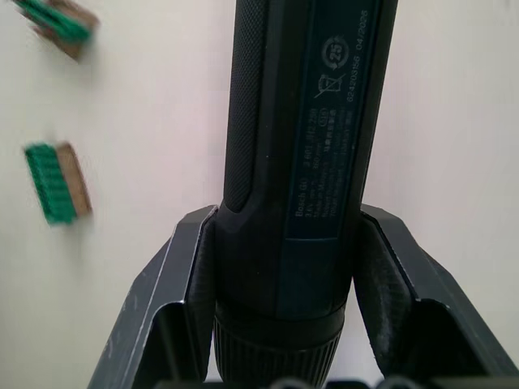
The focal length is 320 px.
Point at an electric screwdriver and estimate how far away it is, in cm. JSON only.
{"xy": [310, 57], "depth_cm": 6.0}
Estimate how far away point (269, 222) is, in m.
0.07
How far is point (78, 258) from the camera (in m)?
0.21
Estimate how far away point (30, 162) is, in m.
0.19
